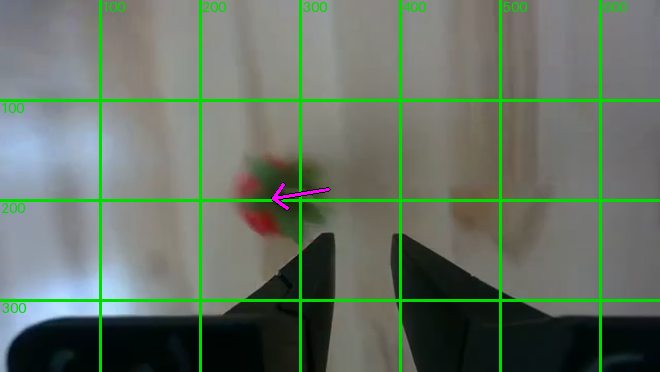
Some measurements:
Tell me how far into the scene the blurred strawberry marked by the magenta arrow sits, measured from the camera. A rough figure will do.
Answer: In camera coordinates, the blurred strawberry marked by the magenta arrow has a depth of 19 centimetres.
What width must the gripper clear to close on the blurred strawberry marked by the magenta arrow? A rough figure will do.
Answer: Width-wise, the blurred strawberry marked by the magenta arrow comes in at 6 centimetres.
